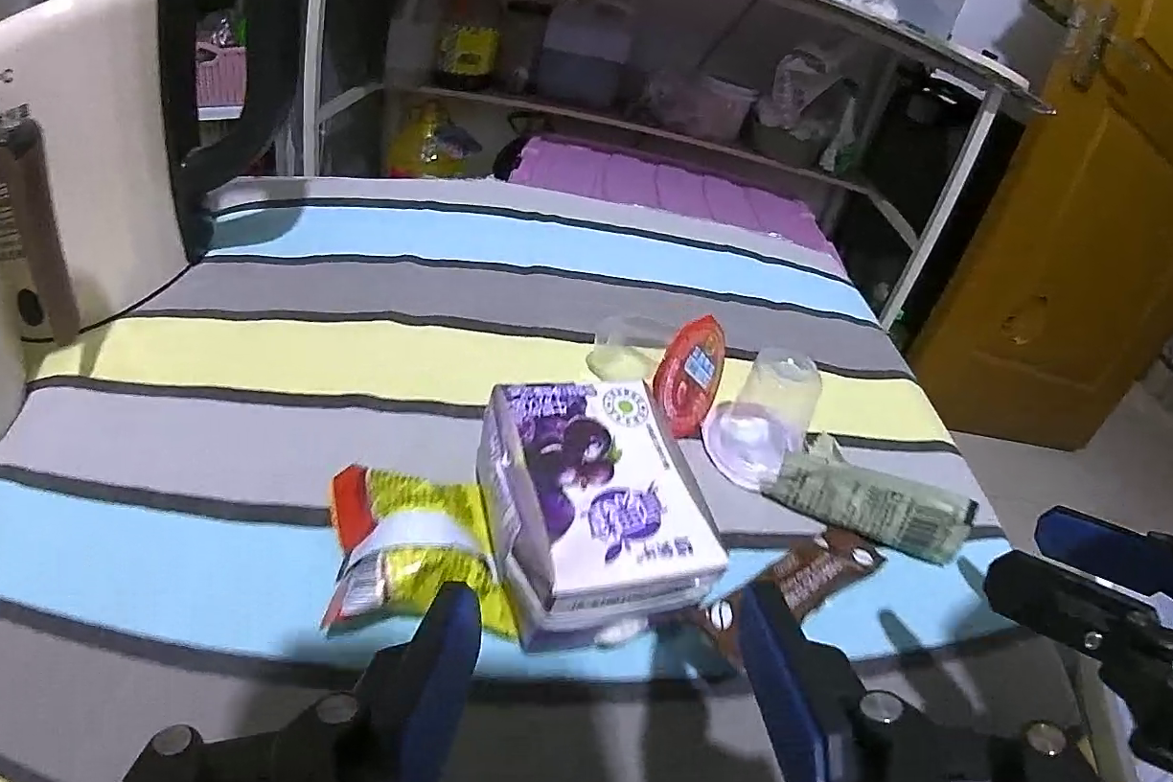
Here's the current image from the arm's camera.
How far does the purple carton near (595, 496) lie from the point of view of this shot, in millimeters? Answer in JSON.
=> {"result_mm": 151}
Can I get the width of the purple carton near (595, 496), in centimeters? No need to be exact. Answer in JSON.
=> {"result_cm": 6}
